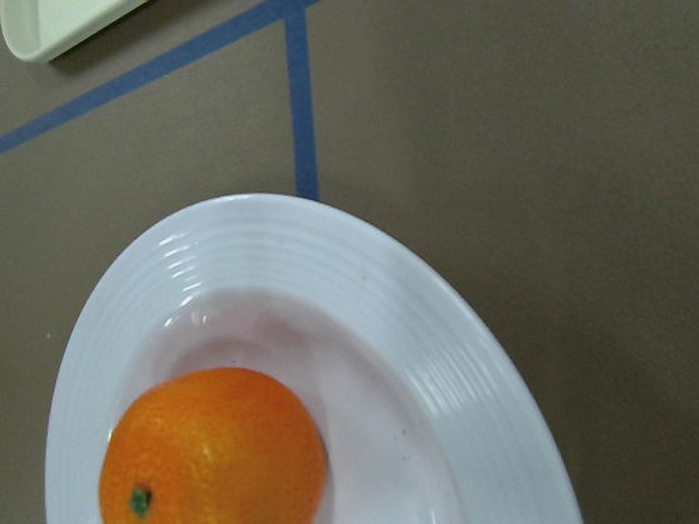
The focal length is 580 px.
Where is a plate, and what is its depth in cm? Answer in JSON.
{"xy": [449, 505], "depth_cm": 16.2}
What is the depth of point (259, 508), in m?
0.17
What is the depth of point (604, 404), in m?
0.16
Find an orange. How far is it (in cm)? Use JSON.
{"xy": [213, 475], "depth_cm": 16.4}
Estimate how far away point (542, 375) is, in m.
0.17
